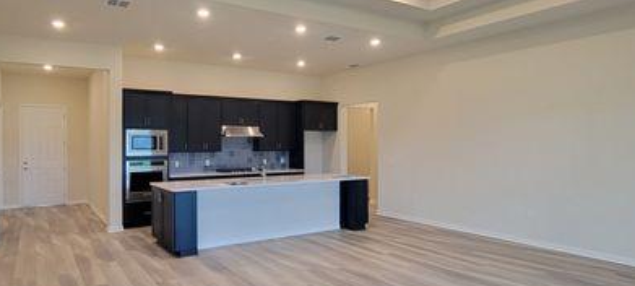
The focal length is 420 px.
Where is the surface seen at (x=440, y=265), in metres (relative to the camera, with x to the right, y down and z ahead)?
(1.33, 1.36, 4.90)

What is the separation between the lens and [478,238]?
640cm

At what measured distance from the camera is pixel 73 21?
4802mm

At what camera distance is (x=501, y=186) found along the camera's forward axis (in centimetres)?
635

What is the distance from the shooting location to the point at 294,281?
13.7 ft

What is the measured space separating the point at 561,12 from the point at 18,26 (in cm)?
660

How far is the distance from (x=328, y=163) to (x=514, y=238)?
13.7 ft

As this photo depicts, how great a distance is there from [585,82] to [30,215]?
8701mm

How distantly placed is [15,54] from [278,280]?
468 centimetres

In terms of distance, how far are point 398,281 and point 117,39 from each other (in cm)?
486

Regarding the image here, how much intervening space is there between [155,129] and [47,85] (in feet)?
9.78

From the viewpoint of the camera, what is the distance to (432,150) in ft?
23.7

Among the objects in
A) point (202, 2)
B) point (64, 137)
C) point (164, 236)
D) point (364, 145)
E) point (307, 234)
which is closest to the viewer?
point (202, 2)

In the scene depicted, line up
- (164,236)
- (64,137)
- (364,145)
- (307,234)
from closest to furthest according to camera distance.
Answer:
1. (164,236)
2. (307,234)
3. (64,137)
4. (364,145)

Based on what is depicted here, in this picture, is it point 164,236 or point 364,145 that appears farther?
point 364,145

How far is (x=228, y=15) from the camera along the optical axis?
4.83m

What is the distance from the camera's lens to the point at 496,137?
642cm

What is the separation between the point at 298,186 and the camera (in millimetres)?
6322

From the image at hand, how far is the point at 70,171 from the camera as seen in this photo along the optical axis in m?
8.17

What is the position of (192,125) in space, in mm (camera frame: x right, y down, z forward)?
(-2297, -311, 7450)

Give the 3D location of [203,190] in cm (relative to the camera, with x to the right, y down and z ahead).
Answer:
(-147, 62, 528)

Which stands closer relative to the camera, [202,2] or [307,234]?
[202,2]
